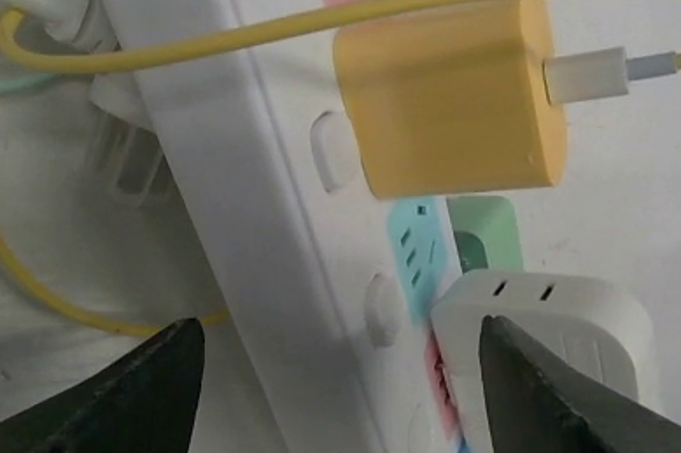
[request] Lateral shift needed to align the end effector with the white plug near (x=592, y=326)? I need it in inches.
[reply] right 2.3
[request] quick check: the teal plug near (x=484, y=221) left or right of the tool tip
[reply] right
[request] Which way is the yellow plug near (x=445, y=91) from the gripper, left or right?
[reply] right
[request] Estimate how far from the lens the white plug near (x=592, y=326) is. I need it in inches. Number only.
[reply] 6.2
